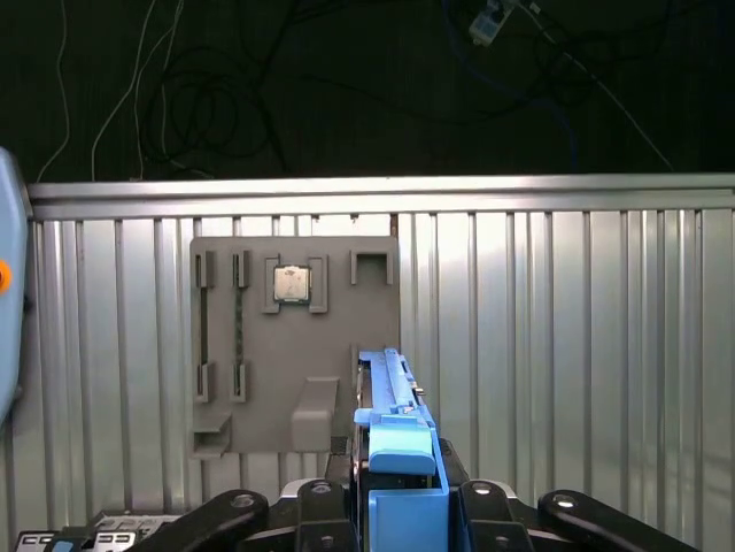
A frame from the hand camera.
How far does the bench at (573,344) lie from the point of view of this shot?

Approx. 0.473 metres

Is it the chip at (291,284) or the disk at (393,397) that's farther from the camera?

The chip

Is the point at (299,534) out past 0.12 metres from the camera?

No

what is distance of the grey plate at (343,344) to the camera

Approx. 0.457 metres

